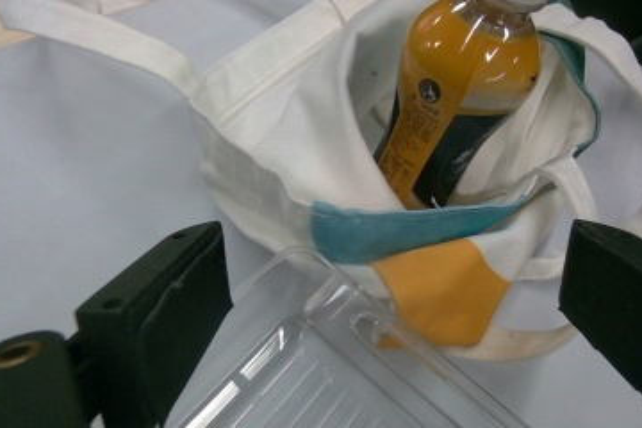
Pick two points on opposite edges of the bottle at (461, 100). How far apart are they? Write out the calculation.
Actual size ≈ 4.9 cm
Endpoints: (399, 83), (509, 113)
Size in pixels = √((509 - 399)² + (113 - 83)²) = 114 px
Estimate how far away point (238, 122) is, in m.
0.245
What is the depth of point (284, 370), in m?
0.195
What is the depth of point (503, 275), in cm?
16.4
